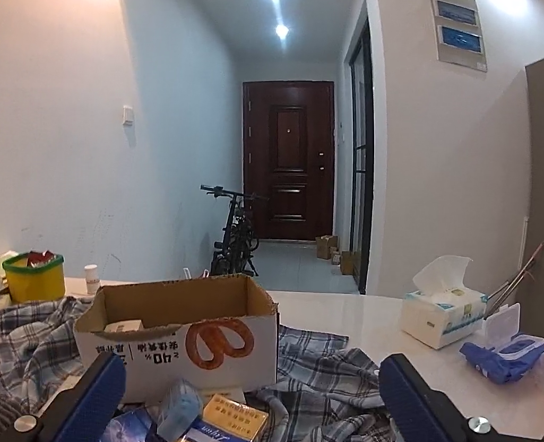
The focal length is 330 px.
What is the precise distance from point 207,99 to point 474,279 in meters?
2.445

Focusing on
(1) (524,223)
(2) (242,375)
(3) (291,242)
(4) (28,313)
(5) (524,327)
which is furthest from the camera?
(3) (291,242)

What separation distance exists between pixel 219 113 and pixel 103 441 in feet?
10.561

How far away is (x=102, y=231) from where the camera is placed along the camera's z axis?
1.264 m

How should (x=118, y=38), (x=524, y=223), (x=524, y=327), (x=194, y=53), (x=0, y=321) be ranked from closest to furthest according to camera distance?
1. (x=0, y=321)
2. (x=118, y=38)
3. (x=524, y=327)
4. (x=524, y=223)
5. (x=194, y=53)

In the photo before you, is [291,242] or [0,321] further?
[291,242]

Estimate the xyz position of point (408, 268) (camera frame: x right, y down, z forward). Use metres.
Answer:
(0.738, 0.238, 1.633)

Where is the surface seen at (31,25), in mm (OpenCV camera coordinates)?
(-759, -689, 708)

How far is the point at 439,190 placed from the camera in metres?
1.557

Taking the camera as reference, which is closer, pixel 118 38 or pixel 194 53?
pixel 118 38

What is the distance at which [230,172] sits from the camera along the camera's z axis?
3654mm

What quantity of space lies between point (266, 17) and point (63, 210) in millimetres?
2598

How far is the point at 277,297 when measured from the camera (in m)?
0.630

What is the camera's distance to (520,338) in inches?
14.49

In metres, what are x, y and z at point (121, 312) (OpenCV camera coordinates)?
(-0.201, 0.120, 0.393)

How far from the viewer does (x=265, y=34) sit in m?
3.109

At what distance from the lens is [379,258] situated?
1706 millimetres

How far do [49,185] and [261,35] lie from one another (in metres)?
2.975

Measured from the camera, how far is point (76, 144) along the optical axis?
1066mm

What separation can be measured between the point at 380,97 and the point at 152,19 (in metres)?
1.354

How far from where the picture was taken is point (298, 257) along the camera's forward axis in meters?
3.674

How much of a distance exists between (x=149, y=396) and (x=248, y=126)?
4.219 m

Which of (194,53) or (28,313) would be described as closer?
(28,313)
